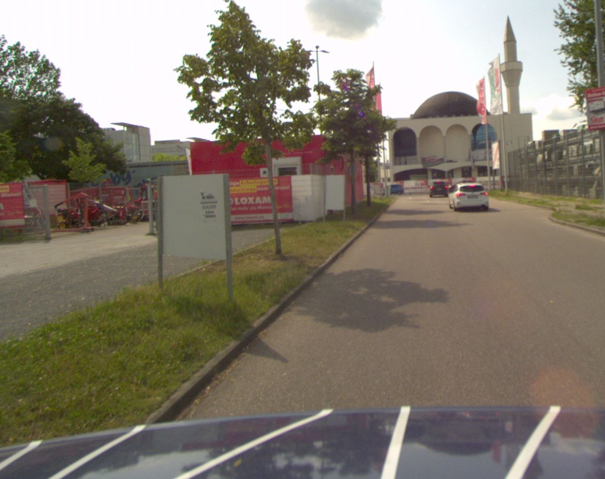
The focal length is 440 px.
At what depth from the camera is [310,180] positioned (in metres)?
17.3

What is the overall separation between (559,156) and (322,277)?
27.4 meters

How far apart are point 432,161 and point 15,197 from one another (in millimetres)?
58156

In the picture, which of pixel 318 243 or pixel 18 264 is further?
pixel 18 264

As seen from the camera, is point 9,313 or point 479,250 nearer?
point 9,313

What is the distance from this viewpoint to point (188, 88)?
829cm

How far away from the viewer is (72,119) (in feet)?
152

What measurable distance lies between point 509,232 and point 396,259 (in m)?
5.14

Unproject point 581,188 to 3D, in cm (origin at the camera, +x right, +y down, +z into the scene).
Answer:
(1650, -280, 2295)

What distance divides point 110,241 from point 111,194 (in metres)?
25.1

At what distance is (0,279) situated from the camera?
11.5 m

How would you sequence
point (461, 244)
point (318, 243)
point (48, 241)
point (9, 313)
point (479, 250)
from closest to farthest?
point (9, 313)
point (479, 250)
point (461, 244)
point (318, 243)
point (48, 241)

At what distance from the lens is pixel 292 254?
10.4 m

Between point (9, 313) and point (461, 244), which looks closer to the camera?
point (9, 313)

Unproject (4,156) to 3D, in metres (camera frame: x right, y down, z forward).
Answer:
(-13.63, -4.21, 24.87)

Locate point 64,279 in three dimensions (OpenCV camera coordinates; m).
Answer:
(-4.51, 0.71, 10.42)

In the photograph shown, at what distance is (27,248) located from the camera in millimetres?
18205

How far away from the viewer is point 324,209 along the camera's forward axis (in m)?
19.0

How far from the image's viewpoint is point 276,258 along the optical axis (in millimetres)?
9183

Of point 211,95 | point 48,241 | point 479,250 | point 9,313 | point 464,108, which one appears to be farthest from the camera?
point 464,108

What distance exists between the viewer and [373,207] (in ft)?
87.4

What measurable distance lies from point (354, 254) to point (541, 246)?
4.54 meters

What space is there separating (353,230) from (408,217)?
6.67 metres
